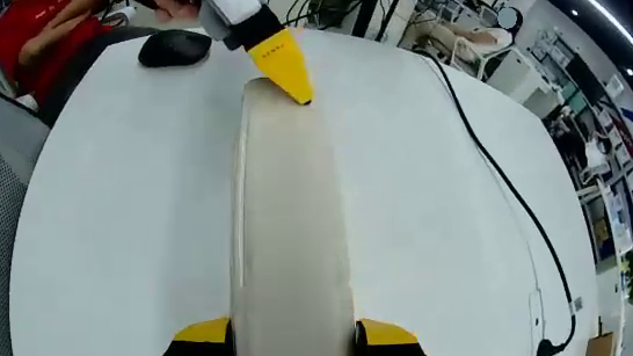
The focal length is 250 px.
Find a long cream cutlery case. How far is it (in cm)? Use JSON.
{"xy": [292, 290], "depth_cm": 10.4}
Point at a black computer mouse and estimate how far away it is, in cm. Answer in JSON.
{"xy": [174, 49], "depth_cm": 21.7}
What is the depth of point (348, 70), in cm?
26.9
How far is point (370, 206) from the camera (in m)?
0.188
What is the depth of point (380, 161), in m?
0.210
